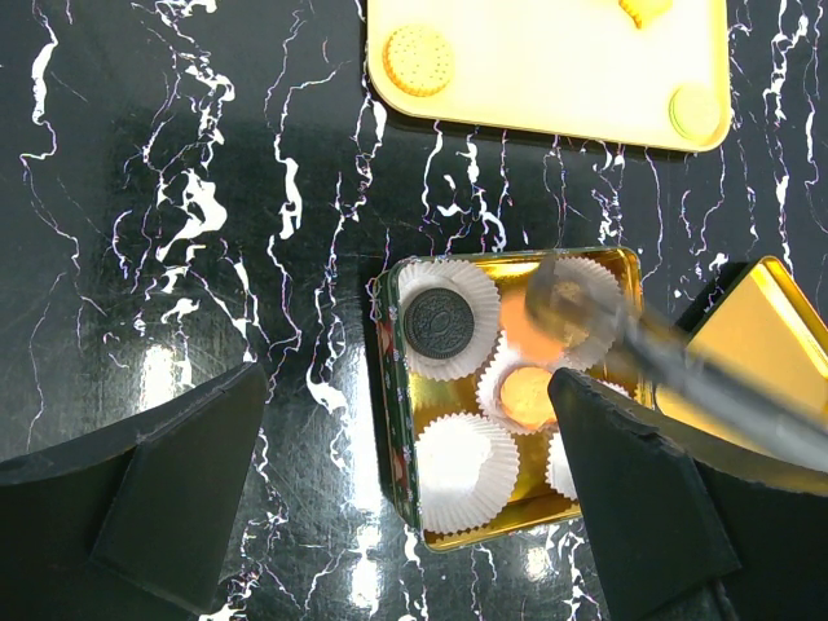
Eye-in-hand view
Picture the gripper moving 0.07 meters forward the way it points: would its fingertips end up short of the black cookie?
a. Yes
b. No
a. Yes

From the camera's view, is my hand to the left of the black cookie?
a. No
b. Yes
b. Yes

Is the gold tin near column 421, row 395 within a 0.1 meters straight-line reach from the fingertips of the gripper?
a. No
b. Yes
a. No

